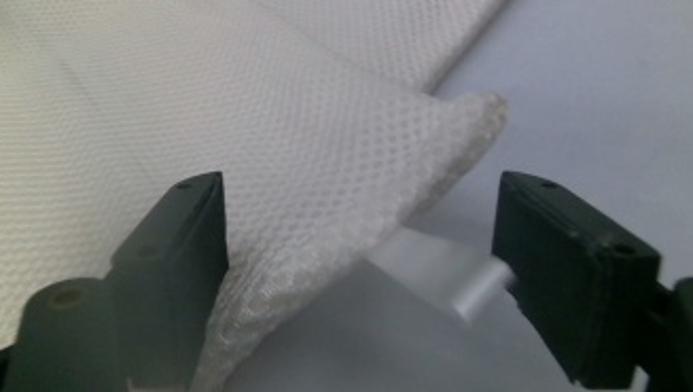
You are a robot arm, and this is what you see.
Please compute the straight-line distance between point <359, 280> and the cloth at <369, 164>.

4.0 centimetres

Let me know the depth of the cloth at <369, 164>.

12.9 centimetres

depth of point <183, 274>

7.5 centimetres

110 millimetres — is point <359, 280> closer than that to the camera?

No

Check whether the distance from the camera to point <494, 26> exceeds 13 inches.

No

